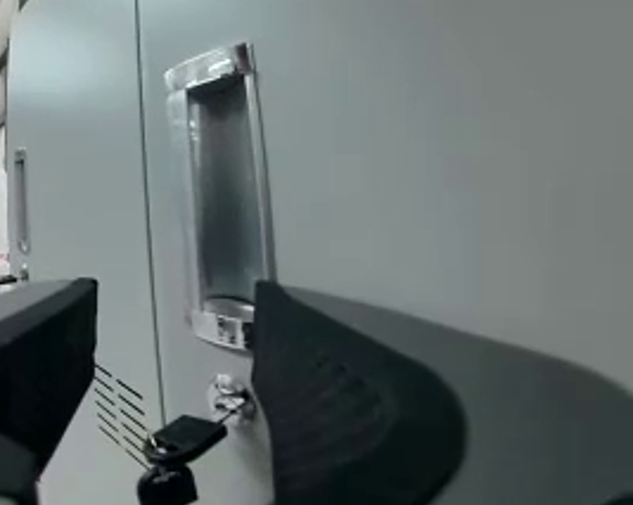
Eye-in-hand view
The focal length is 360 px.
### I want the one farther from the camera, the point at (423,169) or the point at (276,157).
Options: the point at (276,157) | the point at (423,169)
the point at (276,157)

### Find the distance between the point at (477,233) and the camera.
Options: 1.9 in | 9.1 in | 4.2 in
4.2 in

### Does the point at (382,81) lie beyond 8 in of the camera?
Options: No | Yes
No

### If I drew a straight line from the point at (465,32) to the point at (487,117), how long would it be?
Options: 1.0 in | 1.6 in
1.0 in

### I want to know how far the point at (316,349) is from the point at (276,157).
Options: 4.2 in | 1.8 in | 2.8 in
2.8 in

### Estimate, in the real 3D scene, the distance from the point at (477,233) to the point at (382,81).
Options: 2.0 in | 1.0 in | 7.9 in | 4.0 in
2.0 in

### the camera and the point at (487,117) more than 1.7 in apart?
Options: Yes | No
Yes

